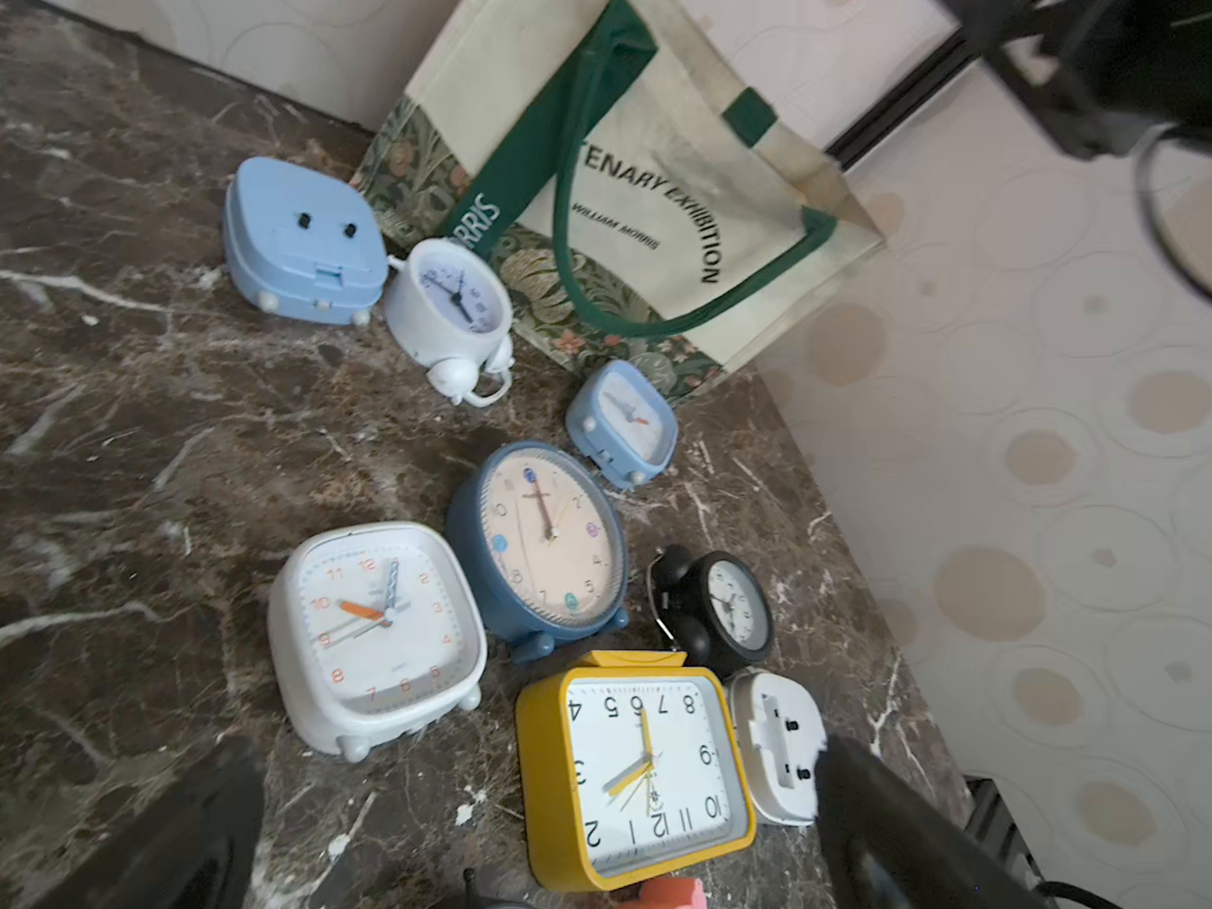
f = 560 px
- In a pixel editor, which arrow, right or left, would you hold to drag a marker placed on the white round twin-bell alarm clock at (449, 310) over to the yellow rectangular clock at (639, 807)?
- right
- If the yellow rectangular clock at (639, 807) were turned to face toward the white round twin-bell alarm clock at (449, 310), which way would it face in the image, left or right?
- left
- Calling sorted(objects, key=lambda o: o.y) on pixel coordinates with y pointing down, which is first, the white round twin-bell alarm clock at (449, 310) or the yellow rectangular clock at (639, 807)?
- the white round twin-bell alarm clock
